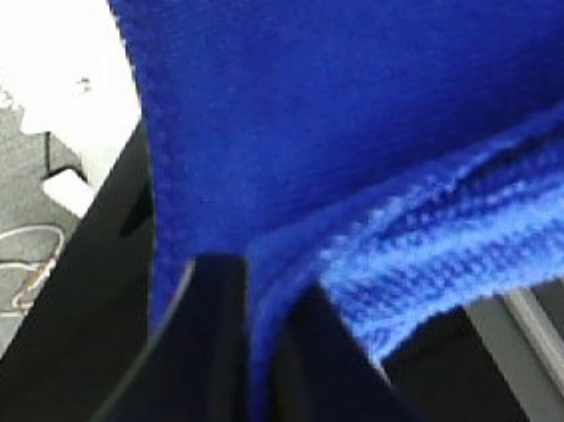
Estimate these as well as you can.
(1) I'd like the distance from the camera to the point at (501, 341). Give it in centimeters. Reply in plain English.
Solution: Roughly 41.0 centimeters from the viewpoint.
(2) Depth check: is the point at (114, 56) in front of the point at (8, 196) from the camera's point of view? Reply YES or NO.
Solution: YES
(3) Of the point at (40, 387) and the point at (96, 6), which has the smaller depth? Reply in plain English.
Solution: Pretty sure it's the point at (40, 387).
(4) Is the point at (14, 8) in front of the point at (8, 118), as seen from the camera? Reply YES or NO.
Solution: YES
(5) Please determine how far apart the point at (96, 6) and the point at (40, 387) are. Give it in centimeters. Reply in plain English.
Solution: Straight line: 20.4 centimeters.
